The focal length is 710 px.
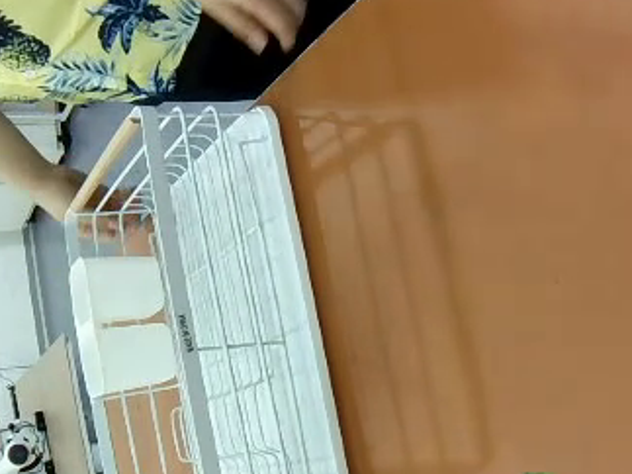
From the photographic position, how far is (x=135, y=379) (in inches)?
30.63

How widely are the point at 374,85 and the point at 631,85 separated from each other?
247 mm

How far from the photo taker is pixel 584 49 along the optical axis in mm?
410

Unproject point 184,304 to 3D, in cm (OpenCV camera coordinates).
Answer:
(-10.6, 5.3, 56.3)

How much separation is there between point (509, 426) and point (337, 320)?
0.707ft

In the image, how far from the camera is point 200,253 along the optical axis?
841 mm

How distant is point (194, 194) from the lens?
82.6 cm

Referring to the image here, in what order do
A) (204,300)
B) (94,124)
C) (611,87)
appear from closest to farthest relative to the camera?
(611,87) → (204,300) → (94,124)

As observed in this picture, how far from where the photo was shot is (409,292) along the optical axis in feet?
1.803

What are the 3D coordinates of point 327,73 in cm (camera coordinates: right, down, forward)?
(1.0, -15.2, 64.8)

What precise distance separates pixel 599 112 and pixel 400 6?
218mm

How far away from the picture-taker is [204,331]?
0.858m

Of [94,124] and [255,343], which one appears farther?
[94,124]

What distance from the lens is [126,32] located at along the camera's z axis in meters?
0.693

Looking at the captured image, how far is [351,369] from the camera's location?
61.9 centimetres

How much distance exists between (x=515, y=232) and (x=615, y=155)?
0.299ft

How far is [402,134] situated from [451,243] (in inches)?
4.04

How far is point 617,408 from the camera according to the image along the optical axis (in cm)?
38.6

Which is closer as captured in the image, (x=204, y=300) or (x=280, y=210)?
(x=280, y=210)

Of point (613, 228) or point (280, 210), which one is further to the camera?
point (280, 210)

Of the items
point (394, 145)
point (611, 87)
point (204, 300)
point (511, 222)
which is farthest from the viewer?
point (204, 300)

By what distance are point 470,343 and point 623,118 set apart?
195 mm

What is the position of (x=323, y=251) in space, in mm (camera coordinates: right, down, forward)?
(7, 13, 655)
